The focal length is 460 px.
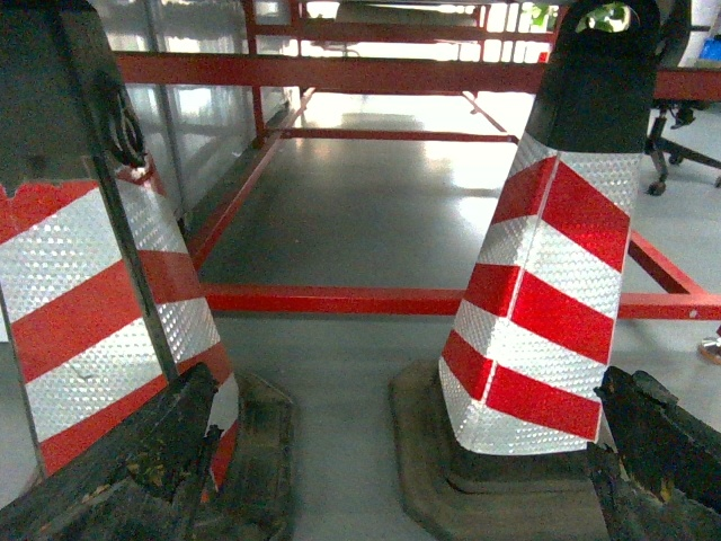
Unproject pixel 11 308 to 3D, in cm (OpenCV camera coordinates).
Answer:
(-32.7, 2.4, 41.2)

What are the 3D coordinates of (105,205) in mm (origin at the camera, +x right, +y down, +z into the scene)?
(-227, -65, 388)

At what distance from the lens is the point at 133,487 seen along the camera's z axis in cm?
7.0

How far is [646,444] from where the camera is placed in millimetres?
84

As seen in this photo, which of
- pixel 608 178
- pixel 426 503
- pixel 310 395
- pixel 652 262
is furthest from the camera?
pixel 652 262

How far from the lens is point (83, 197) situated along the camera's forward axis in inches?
15.05

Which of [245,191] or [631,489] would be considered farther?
[245,191]

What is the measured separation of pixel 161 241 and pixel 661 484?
1.567ft

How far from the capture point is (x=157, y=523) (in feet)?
0.245

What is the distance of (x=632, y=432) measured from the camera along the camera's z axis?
3.49 inches

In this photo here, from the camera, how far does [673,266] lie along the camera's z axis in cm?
104.0

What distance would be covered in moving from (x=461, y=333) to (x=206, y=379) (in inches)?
23.53

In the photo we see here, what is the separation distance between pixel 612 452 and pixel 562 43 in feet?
1.569

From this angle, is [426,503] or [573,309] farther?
[426,503]

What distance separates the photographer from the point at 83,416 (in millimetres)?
458

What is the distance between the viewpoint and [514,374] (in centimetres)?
57.4

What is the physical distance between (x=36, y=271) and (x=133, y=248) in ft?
0.275

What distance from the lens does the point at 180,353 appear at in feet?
1.577

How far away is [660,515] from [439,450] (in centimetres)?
66.5

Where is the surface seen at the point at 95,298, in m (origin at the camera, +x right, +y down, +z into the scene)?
(-0.254, 0.015, 0.418)

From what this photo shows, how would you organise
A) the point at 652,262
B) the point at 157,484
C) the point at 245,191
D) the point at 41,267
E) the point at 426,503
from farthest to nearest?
the point at 245,191, the point at 652,262, the point at 426,503, the point at 41,267, the point at 157,484

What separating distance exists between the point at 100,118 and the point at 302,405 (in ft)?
1.906

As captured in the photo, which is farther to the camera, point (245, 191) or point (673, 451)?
point (245, 191)
